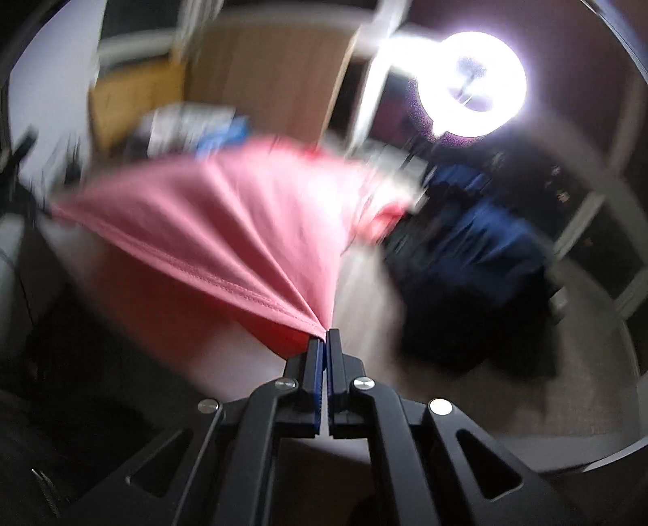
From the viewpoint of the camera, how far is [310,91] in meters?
0.586

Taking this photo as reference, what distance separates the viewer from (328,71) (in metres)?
0.541

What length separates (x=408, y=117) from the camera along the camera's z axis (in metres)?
0.680

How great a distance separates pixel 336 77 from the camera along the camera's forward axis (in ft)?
1.792

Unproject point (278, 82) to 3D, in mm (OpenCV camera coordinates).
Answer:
(-136, -546, 588)

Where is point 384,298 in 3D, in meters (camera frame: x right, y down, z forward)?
(0.088, 0.047, 0.359)

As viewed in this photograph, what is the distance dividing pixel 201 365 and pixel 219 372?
24 mm

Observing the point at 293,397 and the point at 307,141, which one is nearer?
the point at 293,397

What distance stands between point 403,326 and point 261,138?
68.4 centimetres

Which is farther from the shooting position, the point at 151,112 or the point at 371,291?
the point at 151,112

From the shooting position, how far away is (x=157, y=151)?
46.9 cm

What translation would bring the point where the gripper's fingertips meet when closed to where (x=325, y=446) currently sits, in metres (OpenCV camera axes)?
(0.000, 0.148, 0.078)

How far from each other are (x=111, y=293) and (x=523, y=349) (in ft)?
1.931

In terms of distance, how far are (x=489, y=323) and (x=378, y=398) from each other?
0.858 ft

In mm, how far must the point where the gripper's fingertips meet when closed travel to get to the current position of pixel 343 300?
214

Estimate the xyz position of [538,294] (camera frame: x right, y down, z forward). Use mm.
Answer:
(253, 34, 213)

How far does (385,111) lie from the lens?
69.6 centimetres

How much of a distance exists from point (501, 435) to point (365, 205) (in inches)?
19.98

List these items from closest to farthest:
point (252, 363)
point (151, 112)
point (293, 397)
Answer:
point (293, 397), point (252, 363), point (151, 112)

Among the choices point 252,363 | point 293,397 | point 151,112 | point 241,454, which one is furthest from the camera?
point 151,112

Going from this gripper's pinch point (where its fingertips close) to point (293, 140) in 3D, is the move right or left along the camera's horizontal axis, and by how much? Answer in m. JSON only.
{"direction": "left", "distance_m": 0.095}

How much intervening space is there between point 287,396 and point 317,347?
34 millimetres

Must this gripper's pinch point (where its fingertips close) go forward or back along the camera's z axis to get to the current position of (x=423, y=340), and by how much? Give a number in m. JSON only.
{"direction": "forward", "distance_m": 0.155}

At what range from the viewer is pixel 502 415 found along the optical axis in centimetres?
24.1

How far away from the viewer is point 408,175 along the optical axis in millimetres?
729

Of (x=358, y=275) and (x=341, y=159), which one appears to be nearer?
(x=358, y=275)

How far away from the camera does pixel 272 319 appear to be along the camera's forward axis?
12.2 cm
